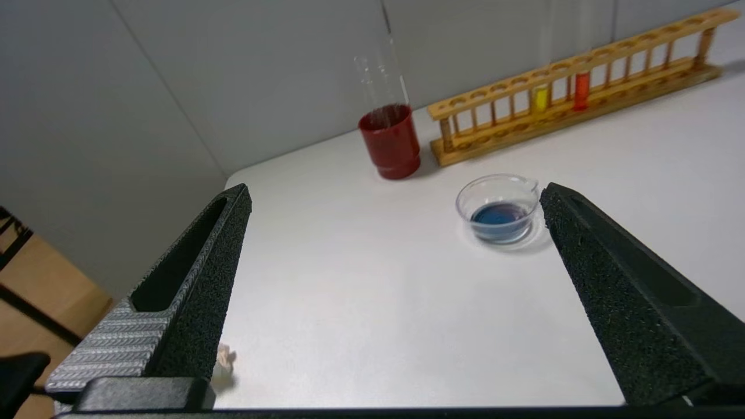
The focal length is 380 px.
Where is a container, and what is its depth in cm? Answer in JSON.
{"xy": [495, 177], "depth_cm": 43.9}
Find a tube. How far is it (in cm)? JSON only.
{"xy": [581, 89], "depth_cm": 51.6}
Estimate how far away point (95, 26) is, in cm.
60.0
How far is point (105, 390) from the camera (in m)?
0.060
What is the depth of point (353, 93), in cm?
70.7
